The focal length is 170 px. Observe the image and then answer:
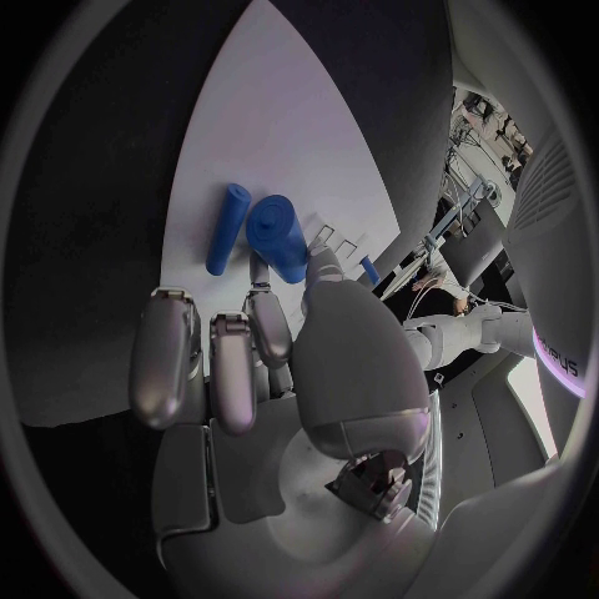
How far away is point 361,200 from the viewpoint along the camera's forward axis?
0.159 m

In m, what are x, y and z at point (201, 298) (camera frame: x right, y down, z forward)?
(-0.084, 0.000, 0.138)

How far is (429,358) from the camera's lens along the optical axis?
1.029 ft

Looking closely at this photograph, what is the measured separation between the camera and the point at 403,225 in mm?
305

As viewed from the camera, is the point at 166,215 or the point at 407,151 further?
the point at 407,151

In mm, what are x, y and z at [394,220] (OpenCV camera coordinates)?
(175, -109, 249)

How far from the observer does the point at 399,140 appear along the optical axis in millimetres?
120

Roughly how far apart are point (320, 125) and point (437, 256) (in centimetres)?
160.2

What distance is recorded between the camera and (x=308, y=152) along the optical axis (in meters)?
0.093

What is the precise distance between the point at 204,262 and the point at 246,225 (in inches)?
1.57

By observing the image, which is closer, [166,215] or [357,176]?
[166,215]

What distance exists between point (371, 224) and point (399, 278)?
5.291 ft

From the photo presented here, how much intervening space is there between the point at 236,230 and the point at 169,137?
0.057 meters

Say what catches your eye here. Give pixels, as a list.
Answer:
- cylinder (278, 238)

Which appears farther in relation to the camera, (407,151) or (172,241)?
(407,151)

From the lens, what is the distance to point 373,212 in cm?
19.1

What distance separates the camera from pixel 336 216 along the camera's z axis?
0.521ft

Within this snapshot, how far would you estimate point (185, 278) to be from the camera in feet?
0.363
